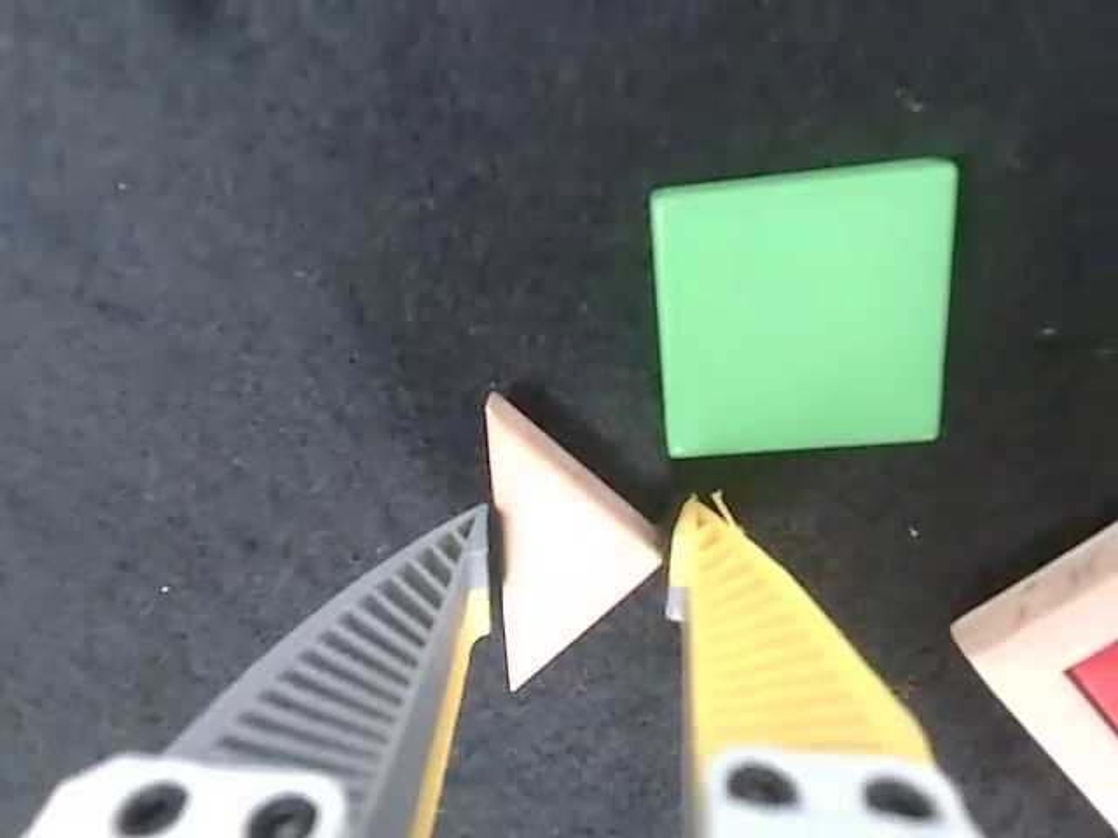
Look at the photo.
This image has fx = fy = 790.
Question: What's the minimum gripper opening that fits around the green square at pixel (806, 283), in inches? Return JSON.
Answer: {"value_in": 1.3}

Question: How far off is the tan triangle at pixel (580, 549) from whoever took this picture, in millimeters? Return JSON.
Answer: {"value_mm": 111}

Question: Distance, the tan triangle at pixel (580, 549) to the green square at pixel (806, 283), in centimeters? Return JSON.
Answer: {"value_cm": 4.6}

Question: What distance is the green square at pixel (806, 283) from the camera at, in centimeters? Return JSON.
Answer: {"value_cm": 9.3}

